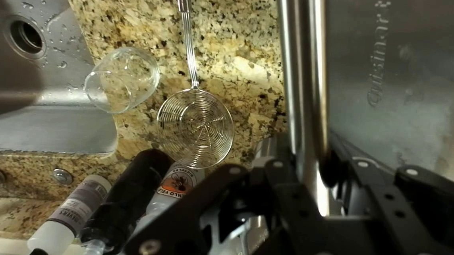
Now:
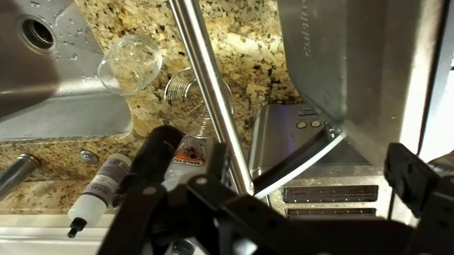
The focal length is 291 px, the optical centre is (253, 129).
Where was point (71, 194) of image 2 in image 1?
[36, 216]
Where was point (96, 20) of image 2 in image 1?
[91, 27]
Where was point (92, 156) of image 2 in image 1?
[66, 175]
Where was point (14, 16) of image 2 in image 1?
[2, 16]
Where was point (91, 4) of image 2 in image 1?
[88, 9]
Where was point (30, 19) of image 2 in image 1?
[20, 21]
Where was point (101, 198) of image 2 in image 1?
[69, 226]
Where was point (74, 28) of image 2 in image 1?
[67, 35]
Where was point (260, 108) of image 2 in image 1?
[261, 140]
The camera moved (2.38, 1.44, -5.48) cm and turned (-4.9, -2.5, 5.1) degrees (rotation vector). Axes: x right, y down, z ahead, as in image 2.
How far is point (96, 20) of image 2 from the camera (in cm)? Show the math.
Match in image 1: (91, 27)
Lens distortion: small
With the camera's turn undone = (91, 27) rotated by (4.9, 2.5, -5.1) degrees = (93, 16)
Parallax in y = 16 - 20 = -4 px, too small to triangulate
Depth by eye ~ 52.2 cm
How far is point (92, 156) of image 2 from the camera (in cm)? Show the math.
Match in image 1: (66, 175)
Lens distortion: small
With the camera's turn undone = (66, 175) rotated by (4.9, 2.5, -5.1) degrees = (89, 164)
Parallax in y = 164 - 156 = 8 px, too small to triangulate
Depth by eye ~ 75.1 cm
